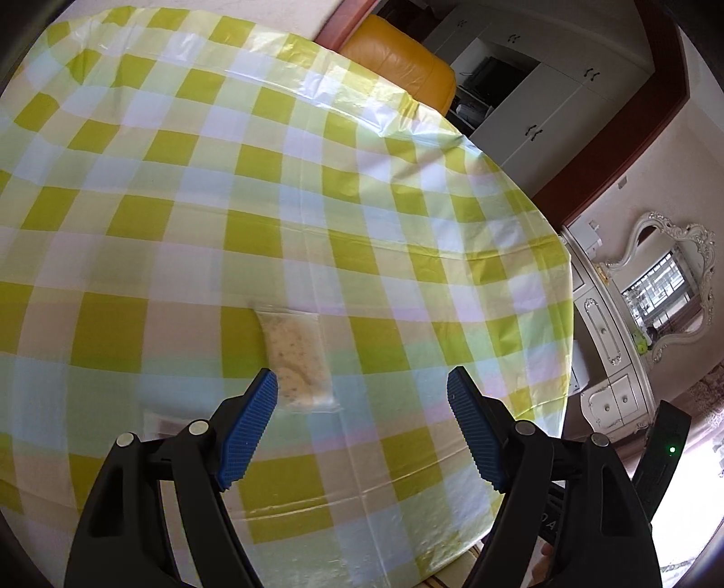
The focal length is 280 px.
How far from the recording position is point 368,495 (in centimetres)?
16.5

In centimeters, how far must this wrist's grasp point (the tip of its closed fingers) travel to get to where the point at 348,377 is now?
8.9

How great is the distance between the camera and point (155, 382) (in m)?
0.13

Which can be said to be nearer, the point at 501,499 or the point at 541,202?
the point at 501,499

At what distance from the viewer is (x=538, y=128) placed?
55.18 inches

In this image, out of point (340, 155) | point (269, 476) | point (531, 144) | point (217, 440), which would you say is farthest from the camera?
point (531, 144)

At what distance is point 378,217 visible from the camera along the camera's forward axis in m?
0.35

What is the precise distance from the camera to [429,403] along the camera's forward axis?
9.64 inches

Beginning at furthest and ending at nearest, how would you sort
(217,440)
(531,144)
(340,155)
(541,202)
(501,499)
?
(531,144)
(541,202)
(340,155)
(501,499)
(217,440)

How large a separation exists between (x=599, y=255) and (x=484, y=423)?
1811 mm

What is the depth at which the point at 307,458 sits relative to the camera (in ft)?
0.53

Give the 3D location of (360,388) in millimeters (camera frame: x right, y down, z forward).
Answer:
(-2, 69, 215)

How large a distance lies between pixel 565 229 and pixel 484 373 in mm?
1322

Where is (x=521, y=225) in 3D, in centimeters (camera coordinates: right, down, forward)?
(26.2, -12.6, 39.6)

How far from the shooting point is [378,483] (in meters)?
0.17

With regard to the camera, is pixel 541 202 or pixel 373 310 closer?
pixel 373 310

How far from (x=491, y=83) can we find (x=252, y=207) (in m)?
3.12

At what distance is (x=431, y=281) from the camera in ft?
1.15

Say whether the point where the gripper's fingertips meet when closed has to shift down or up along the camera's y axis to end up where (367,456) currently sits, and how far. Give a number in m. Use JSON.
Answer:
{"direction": "down", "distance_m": 0.080}

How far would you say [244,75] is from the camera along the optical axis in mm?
264

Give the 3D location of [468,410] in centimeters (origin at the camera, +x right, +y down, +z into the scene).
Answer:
(3.9, 4.0, 9.2)

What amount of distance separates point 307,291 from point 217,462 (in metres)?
0.18

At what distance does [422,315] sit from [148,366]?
0.27 meters

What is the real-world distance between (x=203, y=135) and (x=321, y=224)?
187 mm

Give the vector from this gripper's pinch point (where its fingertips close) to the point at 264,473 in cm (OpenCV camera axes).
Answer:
(-6.1, 7.1, 0.9)

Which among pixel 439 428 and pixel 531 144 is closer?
pixel 439 428

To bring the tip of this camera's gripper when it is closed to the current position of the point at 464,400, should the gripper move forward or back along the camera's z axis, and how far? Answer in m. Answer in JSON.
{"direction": "back", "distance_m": 0.033}
